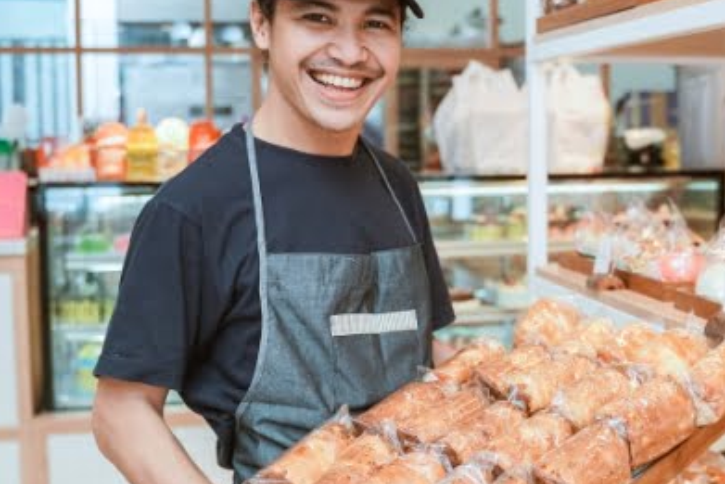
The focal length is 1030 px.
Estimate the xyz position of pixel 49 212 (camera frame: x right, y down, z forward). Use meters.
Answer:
(-1.14, -0.11, 3.93)

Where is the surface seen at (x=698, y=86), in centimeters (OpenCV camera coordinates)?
(168, -78, 499)

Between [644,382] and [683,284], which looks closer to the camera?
[644,382]

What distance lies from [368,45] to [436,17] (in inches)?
247

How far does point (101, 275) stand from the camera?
418cm

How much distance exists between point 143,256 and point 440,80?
19.9 feet

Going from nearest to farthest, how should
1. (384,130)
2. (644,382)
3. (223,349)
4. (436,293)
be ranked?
(644,382)
(223,349)
(436,293)
(384,130)

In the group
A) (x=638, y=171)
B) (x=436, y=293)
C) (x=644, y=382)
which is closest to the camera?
(x=644, y=382)

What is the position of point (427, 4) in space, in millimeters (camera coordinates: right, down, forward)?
(486, -1773, 7620)

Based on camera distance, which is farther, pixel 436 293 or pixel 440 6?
pixel 440 6

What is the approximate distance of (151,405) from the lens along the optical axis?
1501mm

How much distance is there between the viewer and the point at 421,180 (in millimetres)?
4038

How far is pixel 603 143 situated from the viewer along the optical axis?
4.24 meters

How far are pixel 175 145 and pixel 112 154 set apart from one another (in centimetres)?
23

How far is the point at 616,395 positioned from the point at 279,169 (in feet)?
2.01

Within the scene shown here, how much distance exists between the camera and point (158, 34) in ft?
25.7

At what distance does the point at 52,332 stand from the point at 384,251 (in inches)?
106

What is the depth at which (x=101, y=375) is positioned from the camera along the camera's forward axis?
4.64 feet

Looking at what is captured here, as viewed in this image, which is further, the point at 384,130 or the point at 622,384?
the point at 384,130

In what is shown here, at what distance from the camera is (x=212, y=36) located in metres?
7.69

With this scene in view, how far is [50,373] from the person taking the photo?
4.02m

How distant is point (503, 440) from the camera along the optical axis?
4.11 ft

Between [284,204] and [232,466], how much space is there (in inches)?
16.5
